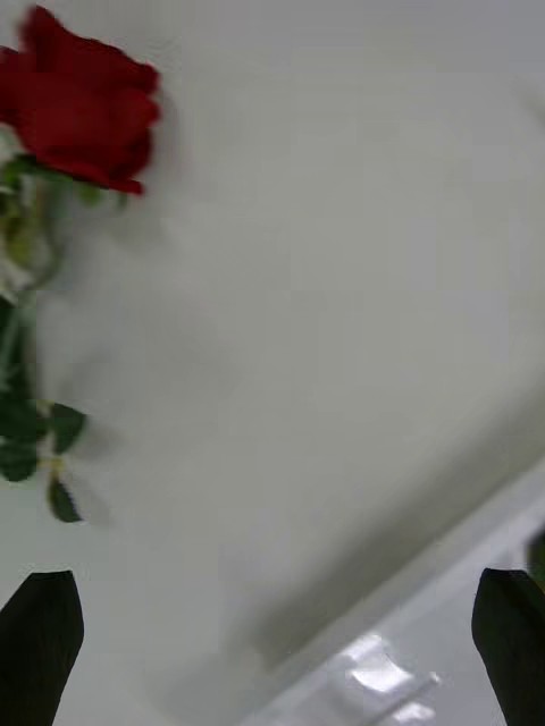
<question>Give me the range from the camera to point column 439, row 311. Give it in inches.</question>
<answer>9.4 inches</answer>
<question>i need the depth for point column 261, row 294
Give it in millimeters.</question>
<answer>258 millimeters</answer>
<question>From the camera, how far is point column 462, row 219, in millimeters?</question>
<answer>228 millimeters</answer>
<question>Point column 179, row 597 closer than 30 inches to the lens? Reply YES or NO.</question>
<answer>YES</answer>
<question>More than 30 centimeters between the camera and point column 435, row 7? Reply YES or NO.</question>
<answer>NO</answer>
